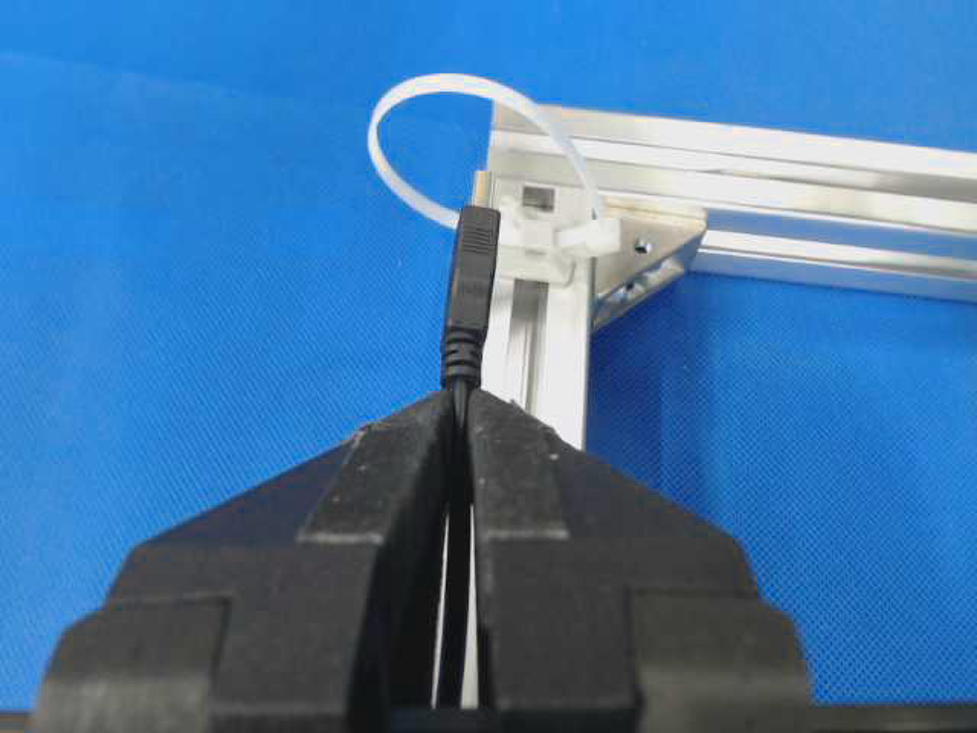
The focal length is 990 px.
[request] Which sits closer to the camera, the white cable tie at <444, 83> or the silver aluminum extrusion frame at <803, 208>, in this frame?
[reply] white cable tie
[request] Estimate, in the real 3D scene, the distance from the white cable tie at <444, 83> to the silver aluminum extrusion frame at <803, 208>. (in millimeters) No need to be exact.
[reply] 106
